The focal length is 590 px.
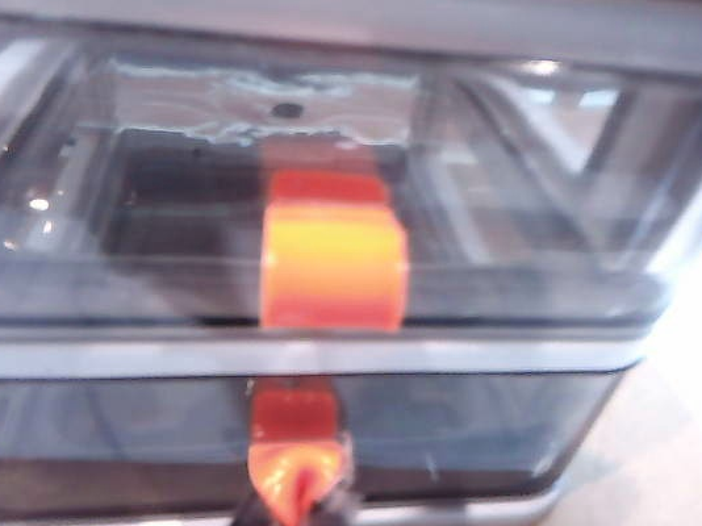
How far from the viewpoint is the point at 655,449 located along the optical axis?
275 millimetres

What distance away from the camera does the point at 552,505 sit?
0.762 feet

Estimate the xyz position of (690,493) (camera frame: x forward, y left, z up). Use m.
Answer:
(0.258, -0.145, -0.099)

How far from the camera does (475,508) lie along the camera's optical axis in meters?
0.213

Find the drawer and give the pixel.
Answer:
[80, 267]

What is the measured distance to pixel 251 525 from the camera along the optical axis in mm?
82

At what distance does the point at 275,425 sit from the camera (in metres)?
0.108

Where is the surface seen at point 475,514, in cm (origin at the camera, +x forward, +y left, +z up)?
(21.4, -4.4, -8.9)

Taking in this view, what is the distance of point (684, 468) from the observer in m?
0.268

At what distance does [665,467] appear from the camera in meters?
0.267

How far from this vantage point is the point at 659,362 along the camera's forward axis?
12.79 inches
